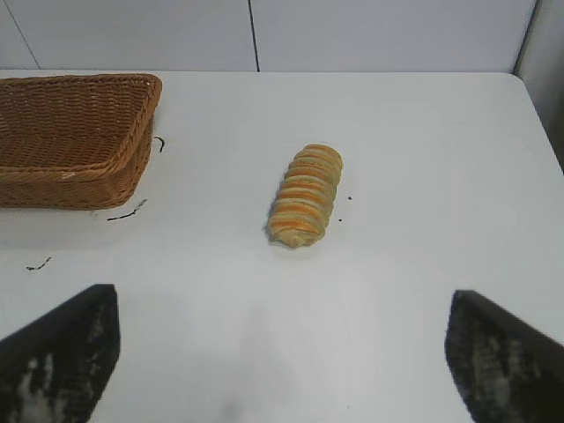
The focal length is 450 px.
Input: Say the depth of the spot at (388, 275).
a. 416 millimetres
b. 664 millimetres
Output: a. 416 millimetres
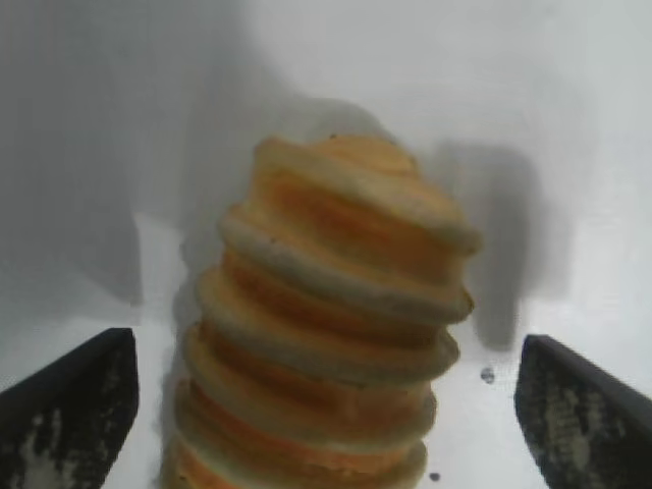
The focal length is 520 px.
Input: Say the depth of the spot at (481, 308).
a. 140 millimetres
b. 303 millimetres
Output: a. 140 millimetres
